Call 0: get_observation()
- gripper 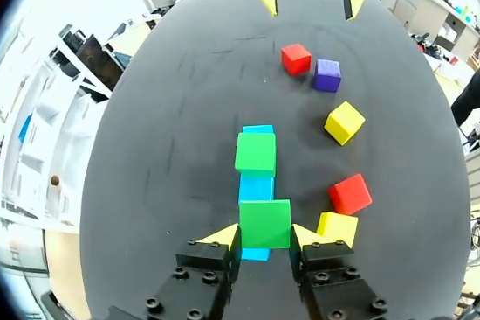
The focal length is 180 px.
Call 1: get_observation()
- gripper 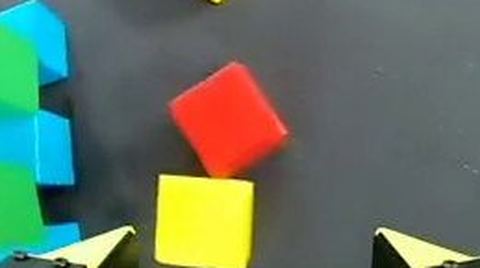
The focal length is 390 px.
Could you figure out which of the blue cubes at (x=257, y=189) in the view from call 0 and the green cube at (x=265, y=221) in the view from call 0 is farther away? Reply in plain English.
Between the blue cubes at (x=257, y=189) in the view from call 0 and the green cube at (x=265, y=221) in the view from call 0, the one lying at greater depth is the blue cubes.
